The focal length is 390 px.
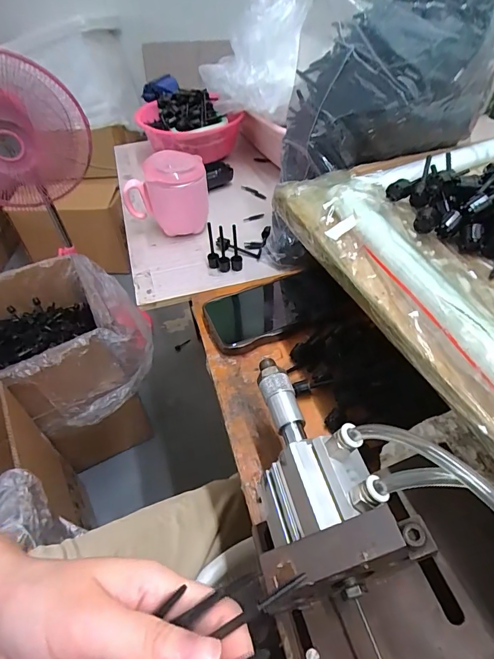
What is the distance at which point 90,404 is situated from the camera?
83.9 cm

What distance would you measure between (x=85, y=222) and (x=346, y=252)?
1417 mm

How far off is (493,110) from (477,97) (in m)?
0.521

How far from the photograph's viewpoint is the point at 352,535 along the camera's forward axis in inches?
7.56

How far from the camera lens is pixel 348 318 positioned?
41.6cm

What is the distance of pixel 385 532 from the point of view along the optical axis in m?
0.187

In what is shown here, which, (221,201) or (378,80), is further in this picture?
(221,201)

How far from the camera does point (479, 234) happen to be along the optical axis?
0.271 metres

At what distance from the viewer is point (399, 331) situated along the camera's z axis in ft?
0.788

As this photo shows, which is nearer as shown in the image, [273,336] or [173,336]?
[273,336]

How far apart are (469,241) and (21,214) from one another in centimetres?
161.1

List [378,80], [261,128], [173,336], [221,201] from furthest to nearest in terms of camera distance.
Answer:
[173,336], [261,128], [221,201], [378,80]

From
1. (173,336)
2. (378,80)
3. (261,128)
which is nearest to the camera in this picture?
(378,80)

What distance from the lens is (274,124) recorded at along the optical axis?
1.998 ft

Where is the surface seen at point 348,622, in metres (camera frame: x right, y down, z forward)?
(0.059, 0.171, 0.228)

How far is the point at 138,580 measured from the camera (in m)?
0.181

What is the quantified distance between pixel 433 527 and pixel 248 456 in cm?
14.6

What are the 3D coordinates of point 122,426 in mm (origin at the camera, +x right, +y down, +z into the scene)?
(-344, 267, 1076)

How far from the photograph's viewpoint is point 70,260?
99.8 cm

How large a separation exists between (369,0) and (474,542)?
47.4 centimetres

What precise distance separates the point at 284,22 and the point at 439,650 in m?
0.691

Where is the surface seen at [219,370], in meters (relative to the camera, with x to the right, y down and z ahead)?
(-0.028, 0.041, 0.397)

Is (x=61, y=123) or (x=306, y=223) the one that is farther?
(x=61, y=123)
